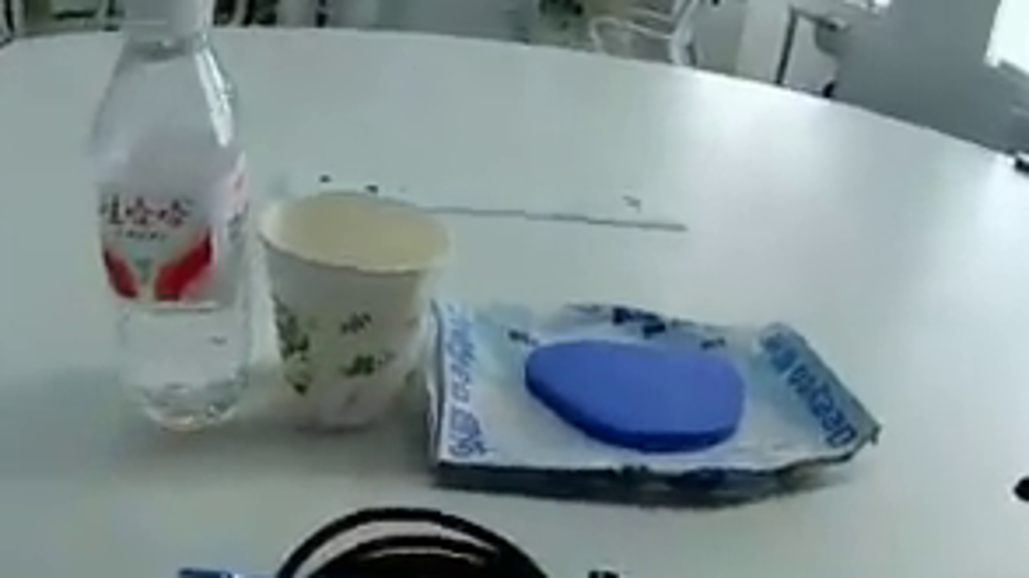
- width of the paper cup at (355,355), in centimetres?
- 5.7 centimetres
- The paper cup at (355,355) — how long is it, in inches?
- 3.8 inches
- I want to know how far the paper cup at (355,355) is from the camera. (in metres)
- 0.280 metres
